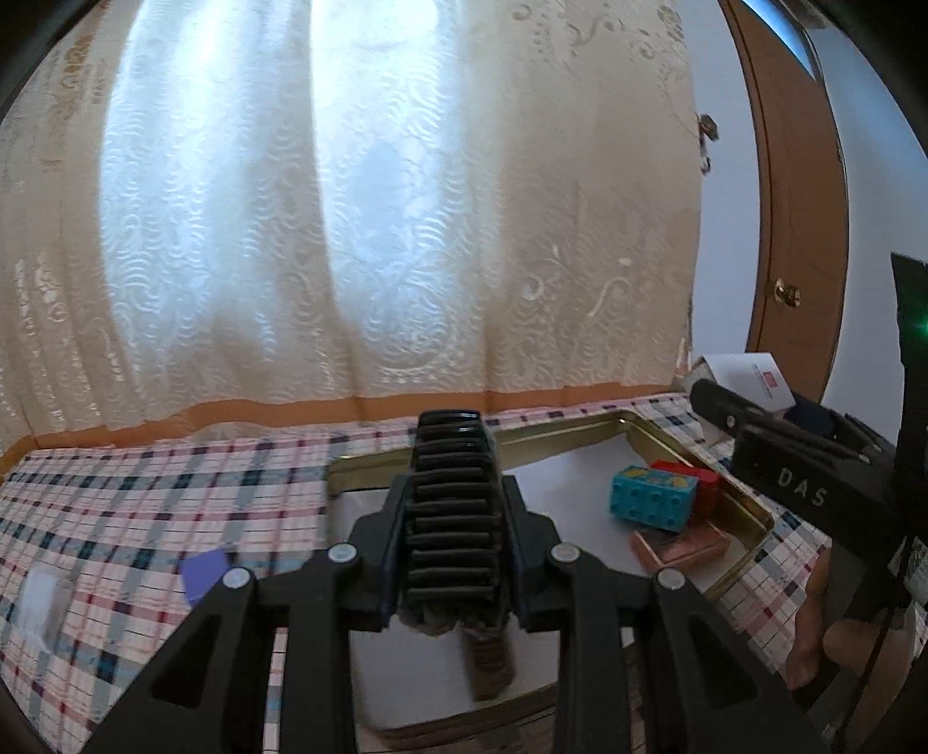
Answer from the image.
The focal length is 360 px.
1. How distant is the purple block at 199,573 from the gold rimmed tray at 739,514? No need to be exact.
The distance is about 40 cm.
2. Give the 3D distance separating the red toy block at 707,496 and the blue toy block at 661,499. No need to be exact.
I get 5 cm.
